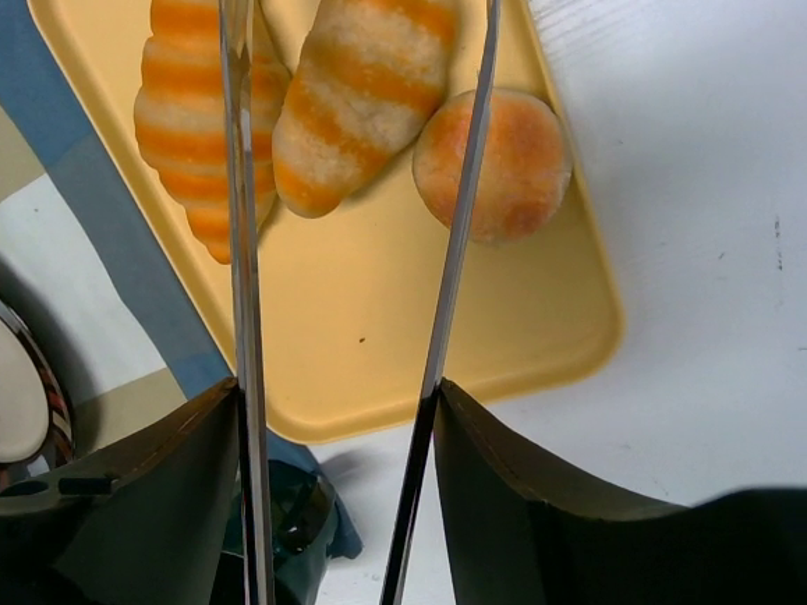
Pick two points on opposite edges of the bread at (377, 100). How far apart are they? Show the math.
Actual span ≈ 5.9 cm
Opposite edges: (295, 72), (428, 118)
Apparent span = √((428 − 295)² + (118 − 72)²) = 141 px
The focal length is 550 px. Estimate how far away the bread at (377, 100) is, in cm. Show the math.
Depth = focal length × actual span ÷ apparent span = 550 × 5.9 ÷ 141 = 23.0 cm
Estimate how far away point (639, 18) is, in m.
0.223
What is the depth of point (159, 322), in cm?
34.7
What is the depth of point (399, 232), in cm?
28.5
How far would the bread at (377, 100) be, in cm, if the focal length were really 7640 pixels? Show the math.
Depth = focal length × actual span ÷ apparent span = 7640 × 5.9 ÷ 141 = 319.7 cm
